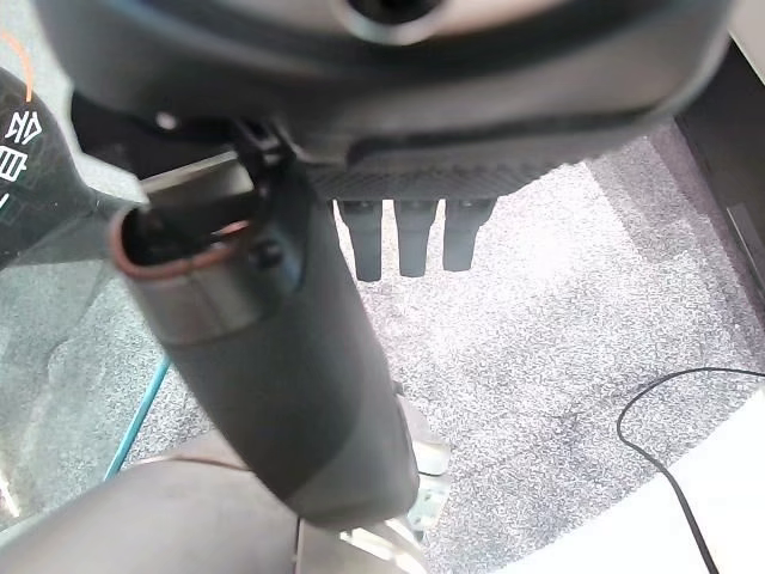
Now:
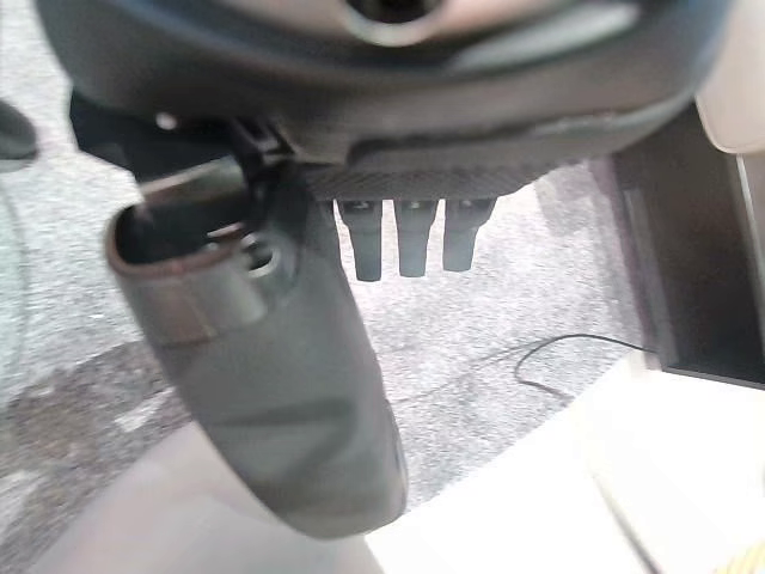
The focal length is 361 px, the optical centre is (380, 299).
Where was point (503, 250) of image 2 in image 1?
[594, 282]
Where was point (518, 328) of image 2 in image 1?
[622, 362]
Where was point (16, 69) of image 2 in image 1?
hidden
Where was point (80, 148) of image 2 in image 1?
on the gripper
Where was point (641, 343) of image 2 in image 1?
out of view
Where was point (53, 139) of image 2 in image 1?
hidden
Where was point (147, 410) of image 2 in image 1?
hidden
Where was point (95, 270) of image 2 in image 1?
hidden
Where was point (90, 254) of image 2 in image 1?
hidden
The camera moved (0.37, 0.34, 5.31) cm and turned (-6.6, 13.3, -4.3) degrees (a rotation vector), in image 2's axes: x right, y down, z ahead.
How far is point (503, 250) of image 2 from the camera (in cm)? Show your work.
Same point in image 1: (594, 282)
Lens distortion: small
Corrected for the turn = (594, 282) rotated by (6.6, -13.3, 4.3) degrees = (496, 255)
Parallax in x = 496 - 503 = -7 px, too small to triangulate
Depth by eye ≈ 61.5 cm
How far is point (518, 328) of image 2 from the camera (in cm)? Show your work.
Same point in image 1: (622, 362)
Lens distortion: small
Corrected for the turn = (622, 362) rotated by (6.6, -13.3, 4.3) degrees = (510, 328)
Parallax in x = 510 - 518 = -8 px, too small to triangulate
Depth by eye ≈ 62.6 cm
